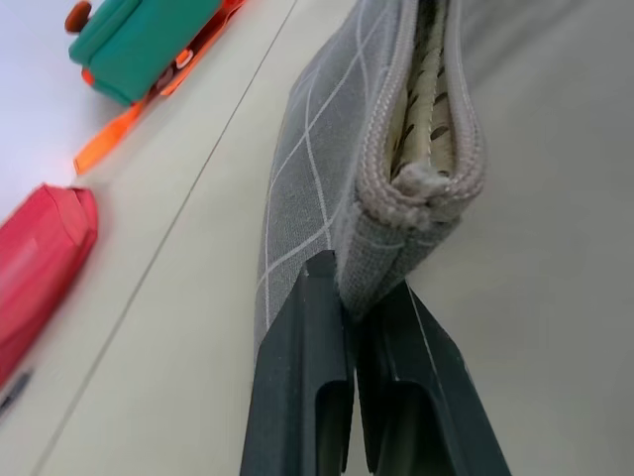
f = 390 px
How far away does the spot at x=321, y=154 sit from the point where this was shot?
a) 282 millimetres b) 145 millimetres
b)
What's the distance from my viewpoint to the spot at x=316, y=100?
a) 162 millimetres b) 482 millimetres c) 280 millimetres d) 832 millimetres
a)
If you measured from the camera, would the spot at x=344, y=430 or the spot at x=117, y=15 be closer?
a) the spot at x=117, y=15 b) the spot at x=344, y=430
b)
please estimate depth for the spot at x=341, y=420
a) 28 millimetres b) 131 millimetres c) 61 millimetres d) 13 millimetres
c)
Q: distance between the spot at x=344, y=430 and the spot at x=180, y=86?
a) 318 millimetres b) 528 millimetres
b)
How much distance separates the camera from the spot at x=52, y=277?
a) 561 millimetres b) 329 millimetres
b)
